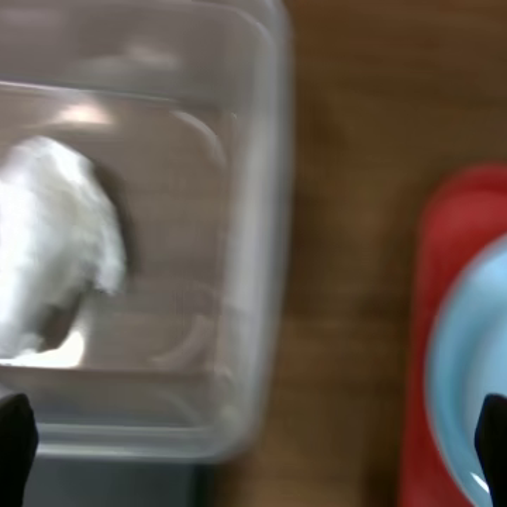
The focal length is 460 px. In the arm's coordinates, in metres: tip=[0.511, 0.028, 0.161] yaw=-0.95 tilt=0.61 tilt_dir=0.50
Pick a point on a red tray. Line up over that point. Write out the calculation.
Red tray: pixel (502, 197)
Going straight down, the gripper lands at: (234, 358)
Gap right in the image ~ 0.164 m
Gap up in the image ~ 0.098 m
Image right, in the arm's axes = (cos(yaw), sin(yaw)) = (cos(-0.95), sin(-0.95)) = (0.582, -0.813)
Image up, in the arm's axes = (-sin(yaw), cos(yaw)) = (0.813, 0.582)
Move = gap right * image right + gap up * image up = 0.164 * (0.582, -0.813) + 0.098 * (0.813, 0.582) = (0.175, -0.076) m
Goal = tip + move = (0.511, 0.028) + (0.175, -0.076) = (0.686, -0.048) m
Length of the move = sqrt(0.175**2 + (-0.076)**2) = 0.191 m
Lined up before the move (within 0.02 m)? 0.191 >= 0.02, so no
